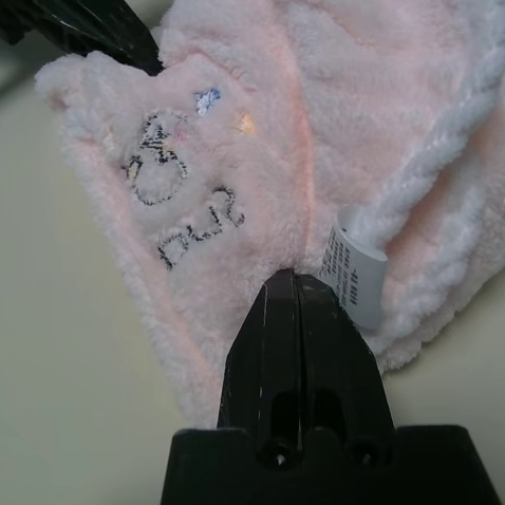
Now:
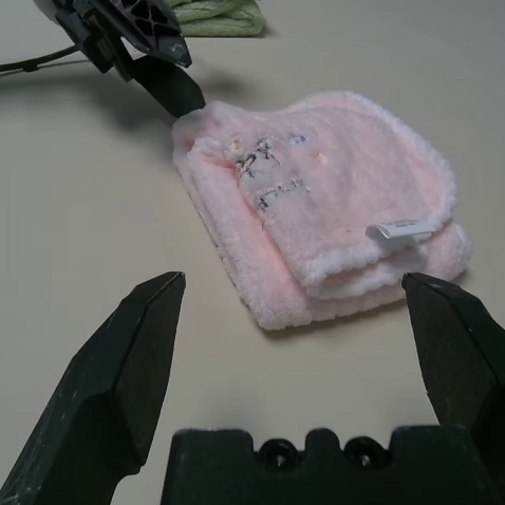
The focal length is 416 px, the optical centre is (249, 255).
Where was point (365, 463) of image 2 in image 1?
on the gripper
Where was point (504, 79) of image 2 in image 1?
out of view
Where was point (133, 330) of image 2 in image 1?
on the gripper
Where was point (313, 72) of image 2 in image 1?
out of view
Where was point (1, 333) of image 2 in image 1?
out of view
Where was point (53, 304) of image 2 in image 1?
out of view
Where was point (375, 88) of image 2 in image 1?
out of view
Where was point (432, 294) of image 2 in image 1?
on the gripper
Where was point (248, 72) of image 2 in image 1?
out of view
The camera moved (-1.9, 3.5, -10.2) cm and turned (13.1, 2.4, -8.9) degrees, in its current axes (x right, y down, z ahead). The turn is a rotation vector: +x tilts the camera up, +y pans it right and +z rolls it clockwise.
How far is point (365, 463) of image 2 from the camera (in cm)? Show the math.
In image 1: it moves with the camera, so can't triangulate
Depth by eye ≈ 6.2 cm
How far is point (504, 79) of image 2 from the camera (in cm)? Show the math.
In image 1: out of view, so can't triangulate
Depth by eye ≈ 47.2 cm
